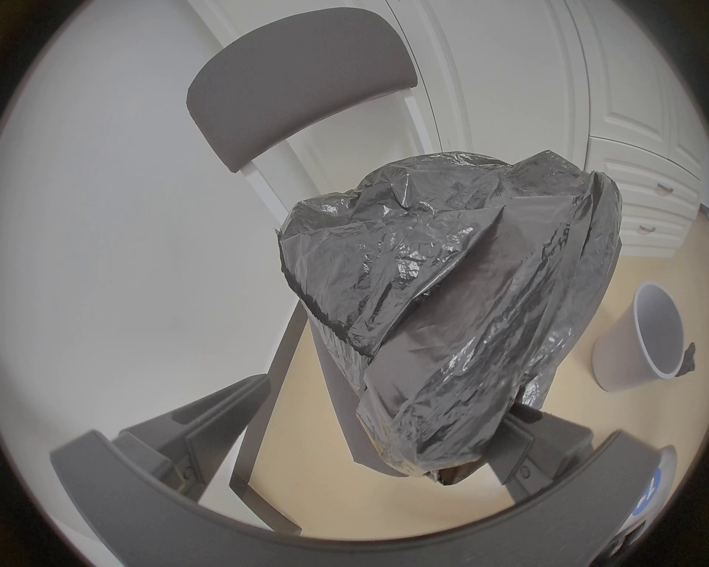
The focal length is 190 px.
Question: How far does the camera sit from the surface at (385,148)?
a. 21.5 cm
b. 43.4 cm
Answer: b

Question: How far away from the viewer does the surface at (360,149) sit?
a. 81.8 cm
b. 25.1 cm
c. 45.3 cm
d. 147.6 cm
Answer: c

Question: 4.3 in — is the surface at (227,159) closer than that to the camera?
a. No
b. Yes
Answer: a

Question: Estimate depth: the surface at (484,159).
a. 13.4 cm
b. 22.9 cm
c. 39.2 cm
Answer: b

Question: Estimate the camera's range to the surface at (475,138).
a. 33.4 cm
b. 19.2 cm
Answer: a

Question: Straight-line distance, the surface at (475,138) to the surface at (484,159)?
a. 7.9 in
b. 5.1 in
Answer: a

